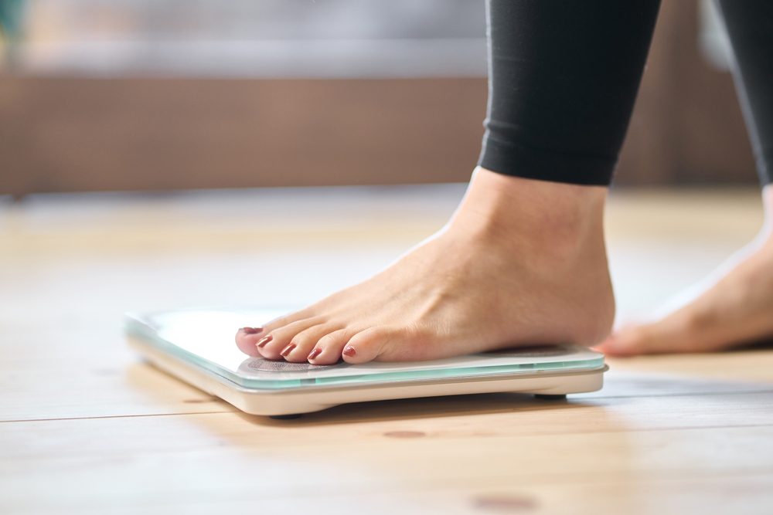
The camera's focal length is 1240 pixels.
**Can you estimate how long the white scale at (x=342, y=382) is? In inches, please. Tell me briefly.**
Along its longest axis, the white scale at (x=342, y=382) measures 11.4 in.

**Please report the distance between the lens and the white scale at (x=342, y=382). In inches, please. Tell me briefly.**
In this image, the depth of the white scale at (x=342, y=382) is roughly 28.7 in.

